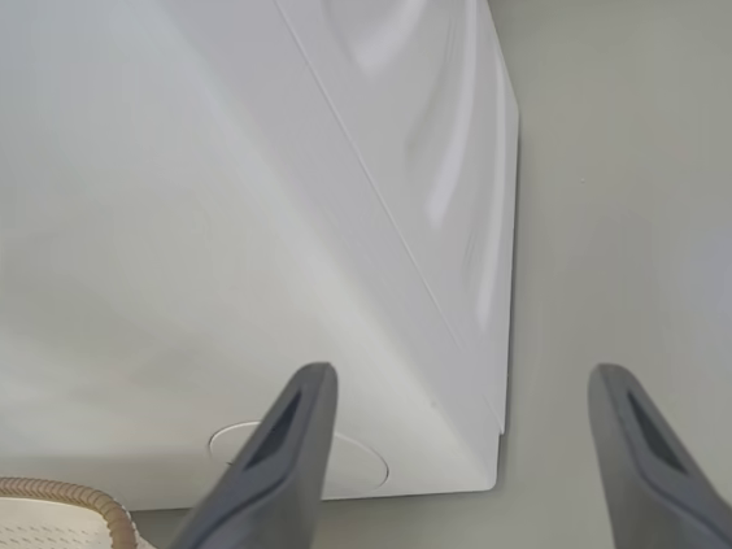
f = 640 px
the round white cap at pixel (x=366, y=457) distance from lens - 35.3 cm
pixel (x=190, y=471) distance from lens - 41.3 cm
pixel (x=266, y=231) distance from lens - 22.3 cm
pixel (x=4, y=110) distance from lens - 20.4 cm
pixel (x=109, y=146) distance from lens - 20.7 cm
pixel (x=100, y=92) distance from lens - 19.1 cm
